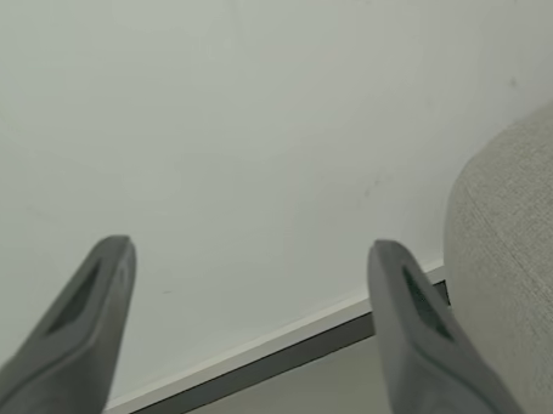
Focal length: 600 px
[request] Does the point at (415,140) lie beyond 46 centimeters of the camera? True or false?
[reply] true
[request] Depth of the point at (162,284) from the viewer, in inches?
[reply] approx. 28.5 inches
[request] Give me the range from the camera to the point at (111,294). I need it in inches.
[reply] approx. 3.7 inches
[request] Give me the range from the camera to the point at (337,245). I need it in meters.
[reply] approx. 0.715 meters
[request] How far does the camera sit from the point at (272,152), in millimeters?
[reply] approx. 647 millimeters
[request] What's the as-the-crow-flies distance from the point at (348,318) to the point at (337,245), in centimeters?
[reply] approx. 10.7 centimeters
